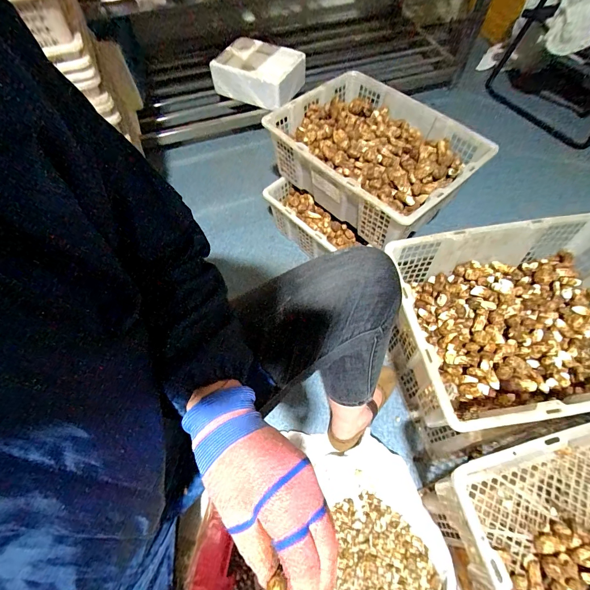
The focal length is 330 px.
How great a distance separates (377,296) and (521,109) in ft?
4.797

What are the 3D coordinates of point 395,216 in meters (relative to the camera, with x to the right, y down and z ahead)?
(0.214, -0.167, 0.714)

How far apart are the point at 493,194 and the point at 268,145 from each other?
2.890 feet

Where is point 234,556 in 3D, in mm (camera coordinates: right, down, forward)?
(-126, 540, 687)

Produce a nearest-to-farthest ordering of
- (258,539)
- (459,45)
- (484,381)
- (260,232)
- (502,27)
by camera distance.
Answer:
1. (258,539)
2. (484,381)
3. (260,232)
4. (459,45)
5. (502,27)

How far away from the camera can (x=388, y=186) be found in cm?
81.6

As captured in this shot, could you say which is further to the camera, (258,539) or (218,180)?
(218,180)

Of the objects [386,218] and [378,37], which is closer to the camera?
[386,218]

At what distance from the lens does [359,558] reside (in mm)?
663

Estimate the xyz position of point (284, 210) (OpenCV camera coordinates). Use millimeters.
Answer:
(-30, -239, 947)

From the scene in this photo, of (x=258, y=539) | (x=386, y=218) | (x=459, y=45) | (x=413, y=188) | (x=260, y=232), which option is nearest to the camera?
(x=258, y=539)

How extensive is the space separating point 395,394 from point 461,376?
0.692 ft

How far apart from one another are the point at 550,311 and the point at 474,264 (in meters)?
0.175

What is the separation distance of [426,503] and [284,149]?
0.915 metres

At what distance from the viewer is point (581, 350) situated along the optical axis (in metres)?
0.680

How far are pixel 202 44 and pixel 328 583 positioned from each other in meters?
1.893

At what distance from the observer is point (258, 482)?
0.701 feet

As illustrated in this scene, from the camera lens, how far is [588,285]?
710mm

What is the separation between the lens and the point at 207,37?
148.6 cm

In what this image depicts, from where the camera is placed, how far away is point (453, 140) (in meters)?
0.837

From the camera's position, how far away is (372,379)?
58.2cm

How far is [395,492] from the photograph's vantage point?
730 mm

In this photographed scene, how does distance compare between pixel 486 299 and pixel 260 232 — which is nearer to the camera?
pixel 486 299
